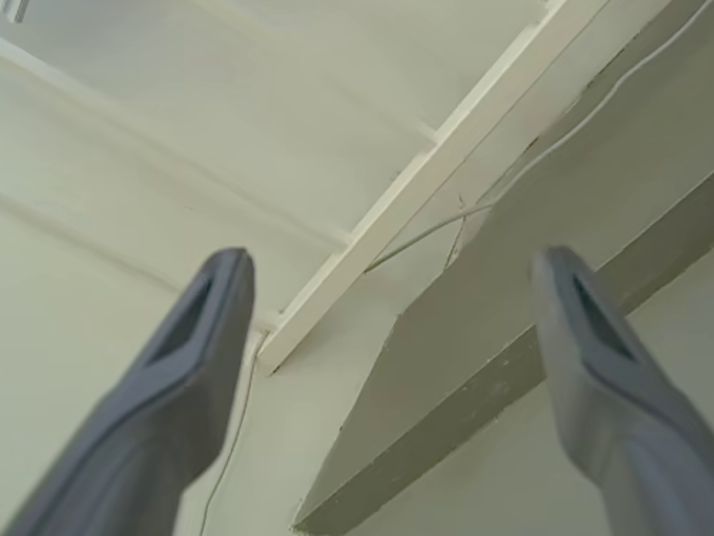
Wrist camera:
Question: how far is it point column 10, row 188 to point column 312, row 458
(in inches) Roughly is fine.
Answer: Estimated: 24 inches.

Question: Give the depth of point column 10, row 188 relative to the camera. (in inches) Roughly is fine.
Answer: I'd say 37 inches.

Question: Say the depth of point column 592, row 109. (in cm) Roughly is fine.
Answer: Maybe 93 centimetres.

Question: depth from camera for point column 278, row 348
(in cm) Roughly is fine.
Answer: Somewhere near 107 centimetres.

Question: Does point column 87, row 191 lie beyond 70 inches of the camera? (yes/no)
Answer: No

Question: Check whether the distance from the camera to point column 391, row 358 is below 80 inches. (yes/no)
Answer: Yes

